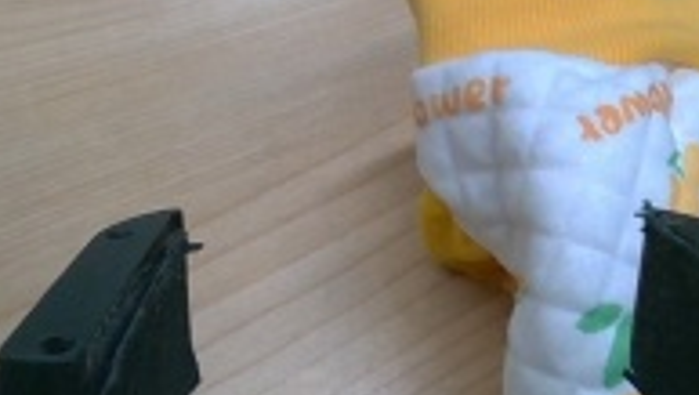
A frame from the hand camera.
(1) From the camera's viewpoint, is point (291, 360) closer in than point (237, 1)?
Solution: Yep.
(2) From this vantage point, how far off is point (421, 342)? Report lengths in inches. Tell me briefly.
Solution: 7.5 in.
(3) What's the depth to point (541, 106)? Report lengths in inches. Answer in a sentence.
Solution: That's 5.8 in.
(4) How far do you reckon point (237, 1) is from point (110, 335)? Report lengths in inches. Answer in a sentence.
Solution: It's about 7.4 in.
(5) Judging from the image, how far is point (291, 360) from point (541, 106)? Report lengths in inches. Tell me briefly.
Solution: Around 3.2 in.
(6) Out of point (110, 335) and point (555, 45), which is closer in? Tell me briefly.
Solution: Point (110, 335), by the look of it.
(7) Say the depth of point (668, 99). Report lengths in inches. Answer in a sentence.
Solution: It's about 6.3 in away.
